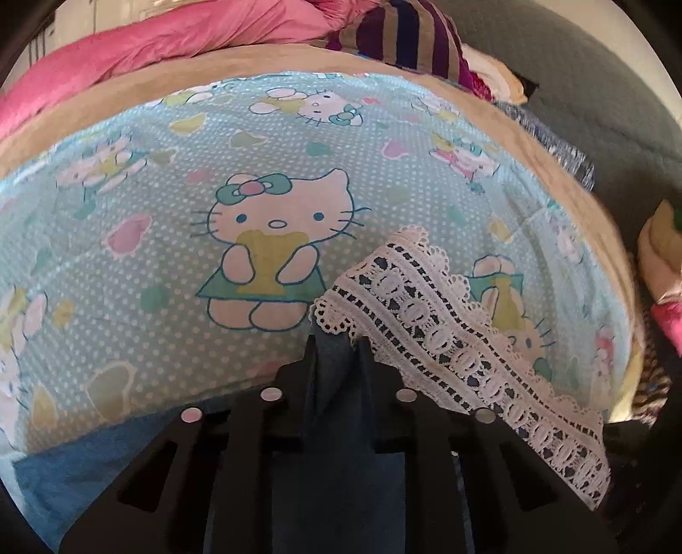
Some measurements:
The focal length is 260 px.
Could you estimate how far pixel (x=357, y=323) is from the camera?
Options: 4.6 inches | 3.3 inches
4.6 inches
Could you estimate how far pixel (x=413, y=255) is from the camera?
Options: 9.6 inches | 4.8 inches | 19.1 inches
4.8 inches
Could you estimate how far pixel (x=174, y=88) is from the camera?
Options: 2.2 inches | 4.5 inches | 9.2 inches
9.2 inches
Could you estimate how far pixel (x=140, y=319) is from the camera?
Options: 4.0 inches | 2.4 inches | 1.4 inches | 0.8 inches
4.0 inches
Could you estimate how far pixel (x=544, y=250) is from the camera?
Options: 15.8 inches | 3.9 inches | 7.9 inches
7.9 inches
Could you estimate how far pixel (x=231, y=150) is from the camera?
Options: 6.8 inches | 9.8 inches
6.8 inches
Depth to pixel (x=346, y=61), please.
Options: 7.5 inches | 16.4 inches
16.4 inches
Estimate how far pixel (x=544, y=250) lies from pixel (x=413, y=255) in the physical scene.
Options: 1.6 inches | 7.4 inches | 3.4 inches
7.4 inches
